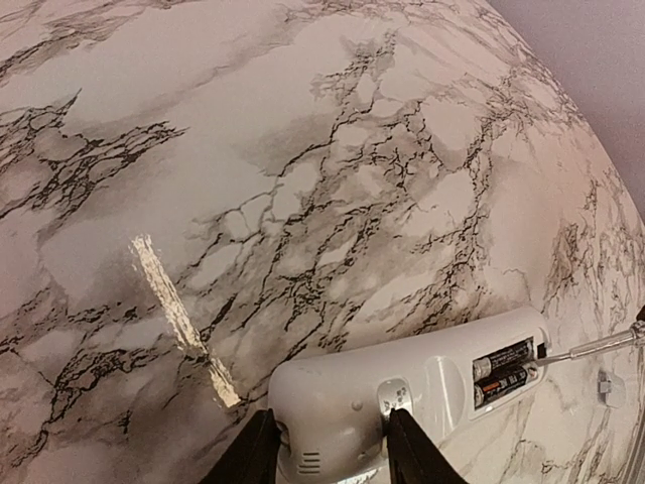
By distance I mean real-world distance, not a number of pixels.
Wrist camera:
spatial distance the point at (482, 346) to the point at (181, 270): 4.6 inches.
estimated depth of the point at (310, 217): 5.5 inches.
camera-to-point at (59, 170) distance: 4.0 inches.
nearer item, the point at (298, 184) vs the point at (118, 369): The point at (118, 369).
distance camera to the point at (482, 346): 4.8 inches.
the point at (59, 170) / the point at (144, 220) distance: 1.7 inches.
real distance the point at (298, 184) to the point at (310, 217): 0.6 inches.
